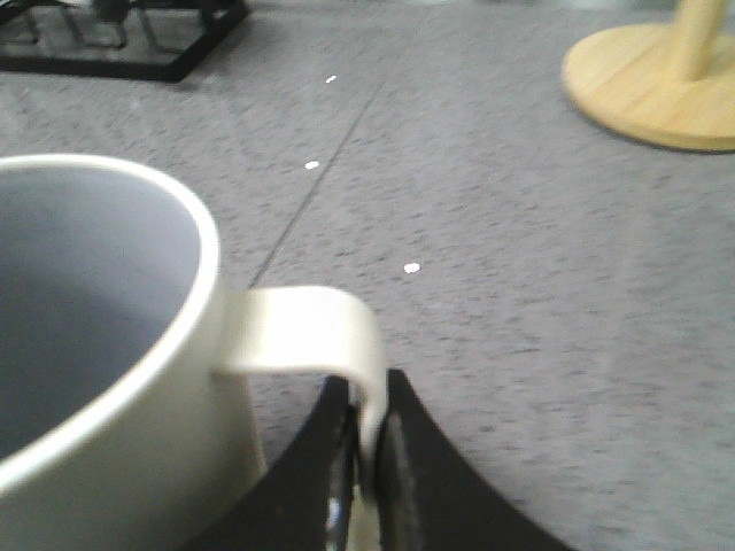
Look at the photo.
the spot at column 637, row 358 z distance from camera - 20.3 cm
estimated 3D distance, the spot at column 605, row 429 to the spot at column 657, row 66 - 23.9 cm
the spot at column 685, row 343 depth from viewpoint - 20.6 cm
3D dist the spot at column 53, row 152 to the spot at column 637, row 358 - 32.7 cm
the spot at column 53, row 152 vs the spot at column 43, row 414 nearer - the spot at column 43, row 414
